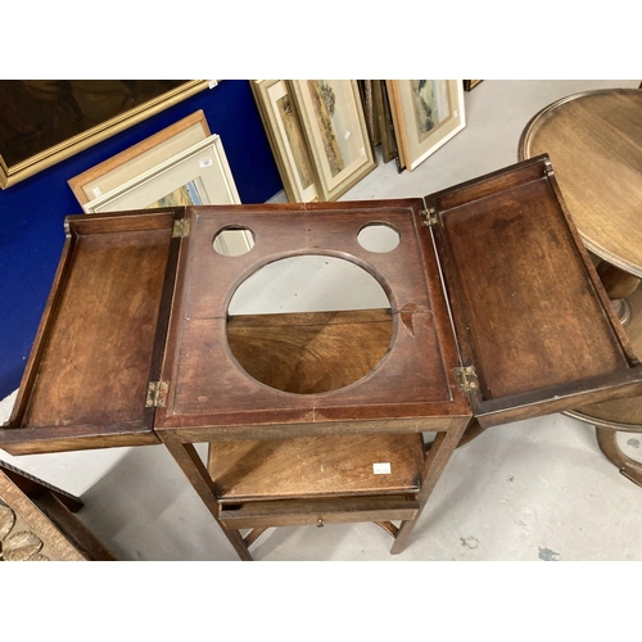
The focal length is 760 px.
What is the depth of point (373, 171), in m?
2.027
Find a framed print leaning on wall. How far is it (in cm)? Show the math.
Pixel: (176, 182)
Edge pixels: (82, 208), (229, 167)
Size in the image = sqrt((229 - 82)**2 + (208 - 167)**2) = 153 px
Physical size ~ 31.4 cm
Distance = focal length * physical size / size in the image = 760 * 31.4 / 153 = 156.0 cm
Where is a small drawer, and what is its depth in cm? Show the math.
Pixel: (316, 511)
Edge pixels: (218, 516), (419, 506)
Size in the image = sqrt((419 - 218)**2 + (516 - 506)**2) = 201 px
Physical size ~ 31.0 cm
Distance = focal length * physical size / size in the image = 760 * 31.0 / 201 = 117.2 cm
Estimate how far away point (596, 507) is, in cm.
144.0
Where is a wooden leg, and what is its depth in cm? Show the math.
Pixel: (429, 479)
Edge pixels: (394, 554), (453, 429)
Size in the image = sqrt((453 - 394)**2 + (554 - 429)**2) = 138 px
Physical size ~ 19.3 cm
Distance = focal length * physical size / size in the image = 760 * 19.3 / 138 = 106.3 cm
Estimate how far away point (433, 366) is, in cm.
98.1
